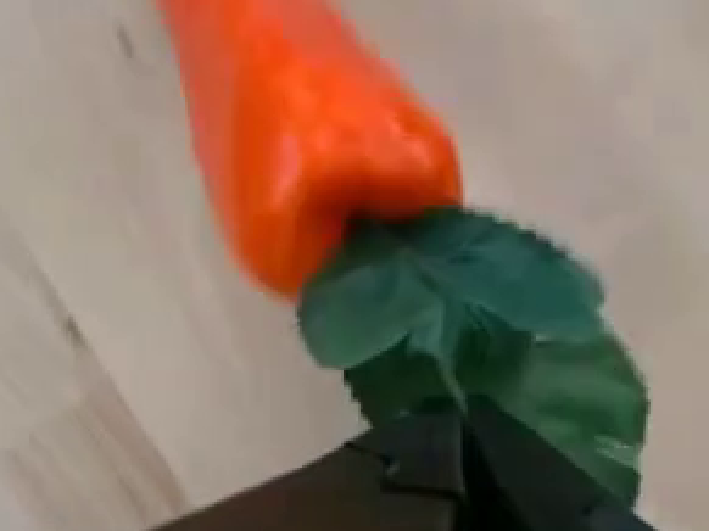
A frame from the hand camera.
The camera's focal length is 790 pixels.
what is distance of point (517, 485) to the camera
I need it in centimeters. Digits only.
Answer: 7.2
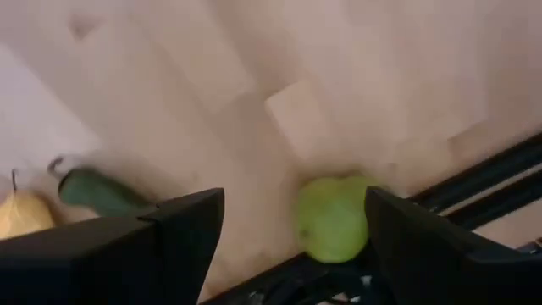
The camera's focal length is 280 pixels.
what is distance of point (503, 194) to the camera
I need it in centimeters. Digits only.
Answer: 30.9
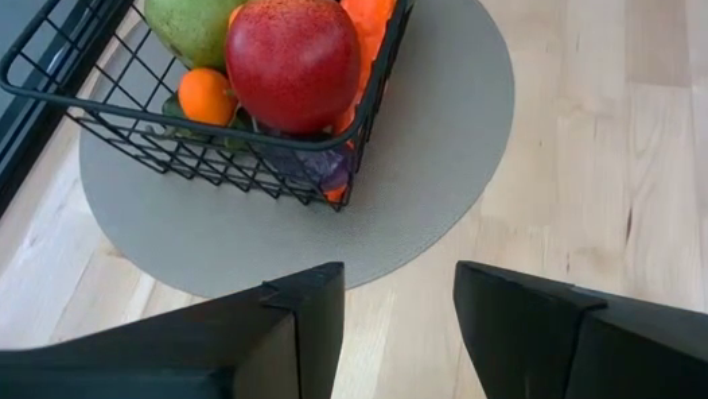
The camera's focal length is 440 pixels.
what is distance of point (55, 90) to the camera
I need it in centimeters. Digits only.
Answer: 41.6
